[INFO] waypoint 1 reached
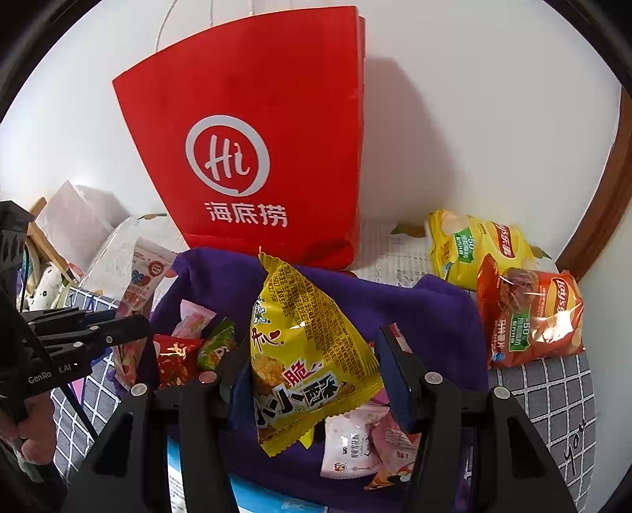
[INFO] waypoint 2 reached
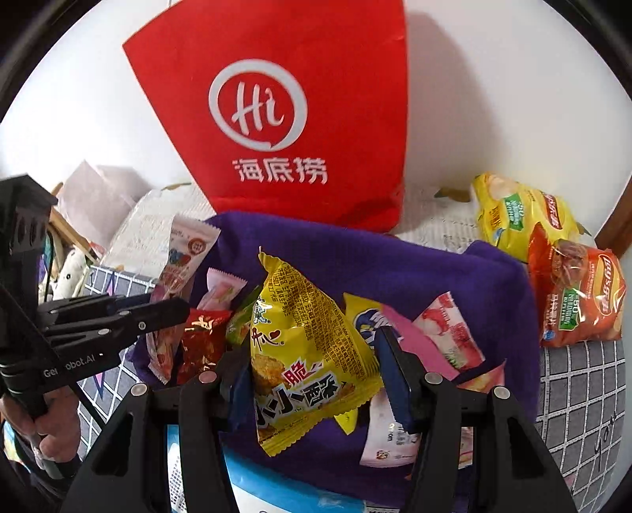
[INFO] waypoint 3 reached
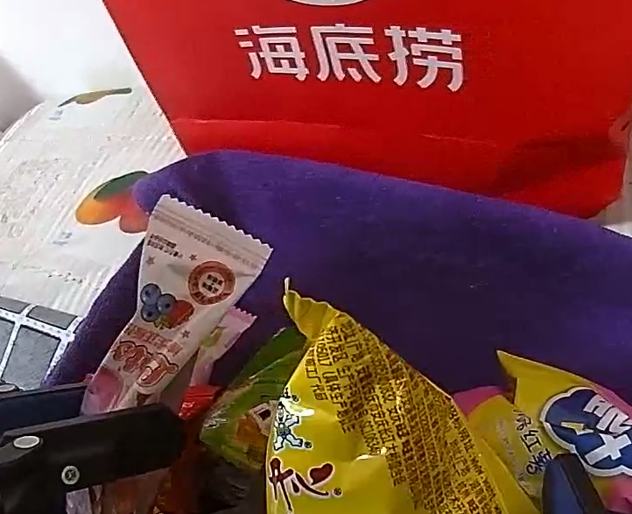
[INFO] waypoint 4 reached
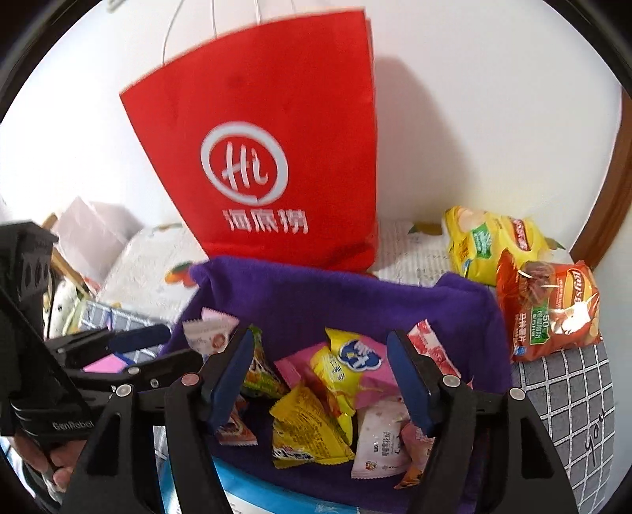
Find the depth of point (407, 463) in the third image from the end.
13.2 centimeters
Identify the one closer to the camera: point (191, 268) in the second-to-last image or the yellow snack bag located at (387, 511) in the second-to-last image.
The yellow snack bag located at (387, 511) in the second-to-last image
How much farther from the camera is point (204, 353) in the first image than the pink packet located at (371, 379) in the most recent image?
2.4 centimeters
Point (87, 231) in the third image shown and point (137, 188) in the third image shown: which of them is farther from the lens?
Point (87, 231) in the third image shown
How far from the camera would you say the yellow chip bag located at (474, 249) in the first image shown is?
24.4 centimeters
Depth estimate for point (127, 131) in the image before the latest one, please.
38.3 centimeters
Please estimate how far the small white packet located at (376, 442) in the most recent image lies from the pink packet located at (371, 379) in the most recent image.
6.1 centimeters
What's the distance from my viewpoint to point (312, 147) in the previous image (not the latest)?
24.8 centimeters
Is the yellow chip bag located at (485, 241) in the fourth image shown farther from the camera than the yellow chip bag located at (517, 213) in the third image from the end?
Yes
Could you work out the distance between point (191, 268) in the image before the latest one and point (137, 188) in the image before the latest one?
13.5 centimeters
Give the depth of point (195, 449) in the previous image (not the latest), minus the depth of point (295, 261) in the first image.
-10.9 centimeters
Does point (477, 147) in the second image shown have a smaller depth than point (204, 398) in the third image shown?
No
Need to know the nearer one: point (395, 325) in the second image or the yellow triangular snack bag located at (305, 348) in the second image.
The yellow triangular snack bag located at (305, 348) in the second image
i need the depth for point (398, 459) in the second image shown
13.2 centimeters
